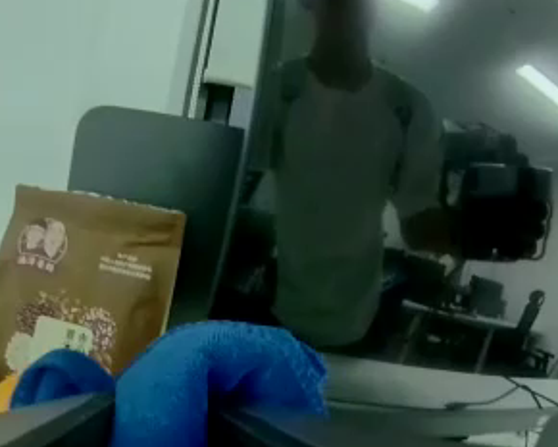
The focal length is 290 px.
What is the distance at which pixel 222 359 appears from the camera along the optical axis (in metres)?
0.092

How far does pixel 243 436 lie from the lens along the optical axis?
75 mm

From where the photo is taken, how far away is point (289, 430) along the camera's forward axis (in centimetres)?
7.6

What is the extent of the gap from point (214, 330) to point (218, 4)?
0.594 meters

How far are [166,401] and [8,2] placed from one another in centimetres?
48.6

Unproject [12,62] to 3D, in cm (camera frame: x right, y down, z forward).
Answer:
(-31.4, -22.7, 24.2)

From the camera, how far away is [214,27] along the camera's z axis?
48.4 cm

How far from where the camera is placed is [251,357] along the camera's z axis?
98mm

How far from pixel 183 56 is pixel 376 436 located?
1.817 ft

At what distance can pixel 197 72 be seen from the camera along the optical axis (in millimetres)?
478

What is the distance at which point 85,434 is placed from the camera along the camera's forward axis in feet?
0.193

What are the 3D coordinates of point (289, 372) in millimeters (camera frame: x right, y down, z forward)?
(7, 53, 102)

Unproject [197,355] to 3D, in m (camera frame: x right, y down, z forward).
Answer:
(-0.024, 0.044, 0.089)

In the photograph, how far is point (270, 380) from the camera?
99mm

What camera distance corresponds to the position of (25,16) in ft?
0.784
